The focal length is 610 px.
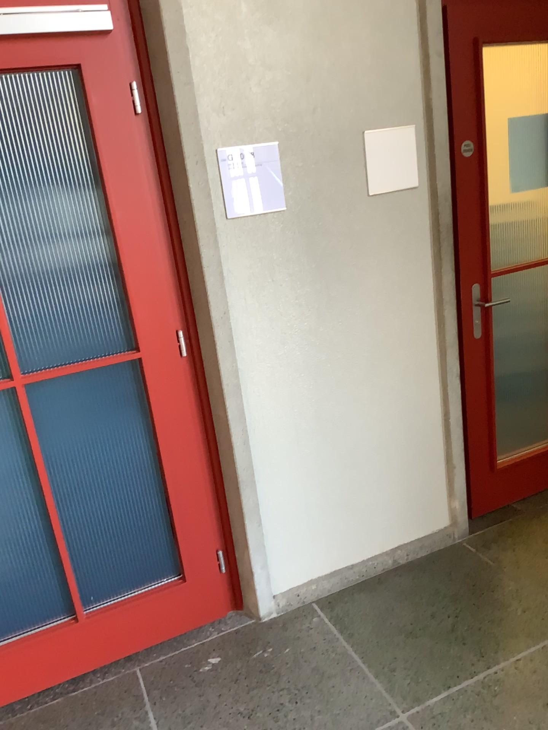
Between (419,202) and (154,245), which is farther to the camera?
(419,202)

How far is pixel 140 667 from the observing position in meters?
2.15

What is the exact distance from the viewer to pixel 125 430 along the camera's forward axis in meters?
2.06

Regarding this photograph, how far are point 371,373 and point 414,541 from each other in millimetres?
795

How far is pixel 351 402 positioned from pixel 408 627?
829mm

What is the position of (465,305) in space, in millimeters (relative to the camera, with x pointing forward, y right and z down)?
(2479, 786, -212)

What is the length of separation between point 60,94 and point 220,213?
22.6 inches

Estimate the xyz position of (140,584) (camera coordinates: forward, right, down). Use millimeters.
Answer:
(2205, -483, 828)

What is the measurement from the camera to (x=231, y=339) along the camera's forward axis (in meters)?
2.06

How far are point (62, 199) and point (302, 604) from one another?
5.60 feet

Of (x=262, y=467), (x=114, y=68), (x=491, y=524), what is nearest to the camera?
(x=114, y=68)

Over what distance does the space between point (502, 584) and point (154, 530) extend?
52.3 inches

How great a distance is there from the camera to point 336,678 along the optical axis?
78.7 inches

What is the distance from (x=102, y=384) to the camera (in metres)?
2.00

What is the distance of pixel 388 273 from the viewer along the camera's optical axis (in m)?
2.27

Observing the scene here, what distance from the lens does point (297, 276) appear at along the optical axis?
2.12m

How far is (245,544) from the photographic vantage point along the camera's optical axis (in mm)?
2262

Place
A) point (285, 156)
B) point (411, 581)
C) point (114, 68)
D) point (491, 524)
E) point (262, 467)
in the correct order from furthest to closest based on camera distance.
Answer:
point (491, 524) → point (411, 581) → point (262, 467) → point (285, 156) → point (114, 68)

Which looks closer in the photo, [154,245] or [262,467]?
[154,245]

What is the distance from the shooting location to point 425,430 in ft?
8.16

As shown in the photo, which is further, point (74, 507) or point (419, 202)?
point (419, 202)

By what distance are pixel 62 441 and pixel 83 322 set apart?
0.39 metres

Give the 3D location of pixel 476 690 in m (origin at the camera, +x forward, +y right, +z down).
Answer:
(1.88, 0.63, 1.03)
